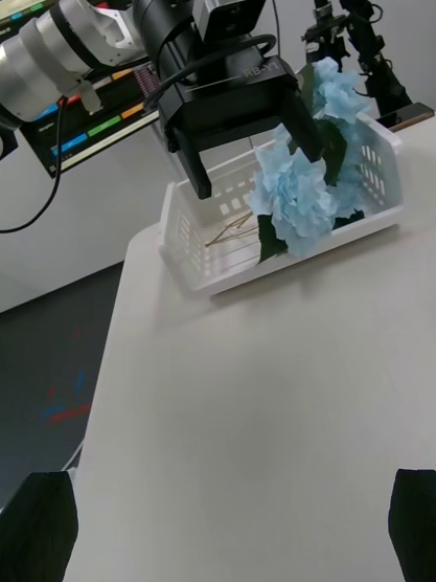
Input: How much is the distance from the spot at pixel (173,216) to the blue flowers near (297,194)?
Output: 24.2 centimeters
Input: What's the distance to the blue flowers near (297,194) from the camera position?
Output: 53.2 centimeters
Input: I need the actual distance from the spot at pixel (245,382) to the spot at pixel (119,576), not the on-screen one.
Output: 22.3 centimeters
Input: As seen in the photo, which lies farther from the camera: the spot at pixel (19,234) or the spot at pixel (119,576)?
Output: The spot at pixel (19,234)
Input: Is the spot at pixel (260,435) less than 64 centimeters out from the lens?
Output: Yes
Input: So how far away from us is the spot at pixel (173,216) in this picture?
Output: 69.5 centimeters
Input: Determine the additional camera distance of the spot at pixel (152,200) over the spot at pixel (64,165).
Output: 61.2 centimeters
